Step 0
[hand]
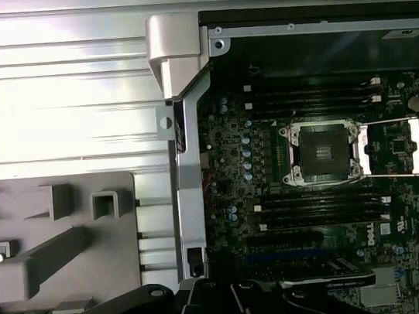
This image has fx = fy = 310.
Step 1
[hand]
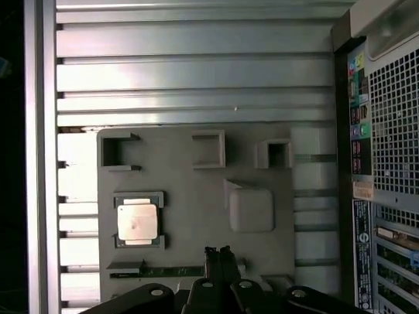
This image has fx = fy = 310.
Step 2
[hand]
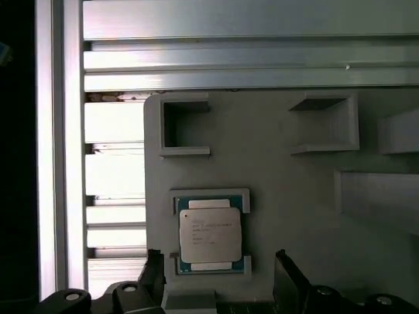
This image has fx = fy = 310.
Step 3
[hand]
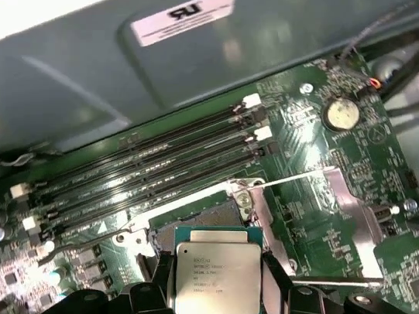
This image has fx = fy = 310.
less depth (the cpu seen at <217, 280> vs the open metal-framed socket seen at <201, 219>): The cpu
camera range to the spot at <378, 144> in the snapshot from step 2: 233 millimetres
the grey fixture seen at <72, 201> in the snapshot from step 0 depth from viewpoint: 361 millimetres
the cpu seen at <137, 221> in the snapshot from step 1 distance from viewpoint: 324 millimetres
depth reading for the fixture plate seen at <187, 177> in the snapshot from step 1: 341 millimetres
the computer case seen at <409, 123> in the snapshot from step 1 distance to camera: 244 millimetres
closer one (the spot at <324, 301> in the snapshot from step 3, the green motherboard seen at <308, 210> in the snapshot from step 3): The spot at <324, 301> in the snapshot from step 3
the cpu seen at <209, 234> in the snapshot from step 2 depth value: 212 millimetres
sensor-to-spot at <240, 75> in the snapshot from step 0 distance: 339 millimetres
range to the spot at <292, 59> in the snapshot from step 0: 298 millimetres
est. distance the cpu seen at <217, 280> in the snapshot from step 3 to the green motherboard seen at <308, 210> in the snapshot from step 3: 83 millimetres
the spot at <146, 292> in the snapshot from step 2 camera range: 104 millimetres
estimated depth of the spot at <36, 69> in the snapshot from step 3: 85 millimetres
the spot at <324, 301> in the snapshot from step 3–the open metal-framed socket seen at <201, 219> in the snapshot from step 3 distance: 96 millimetres
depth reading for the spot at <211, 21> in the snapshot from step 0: 207 millimetres
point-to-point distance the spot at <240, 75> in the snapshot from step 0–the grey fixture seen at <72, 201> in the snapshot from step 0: 244 millimetres
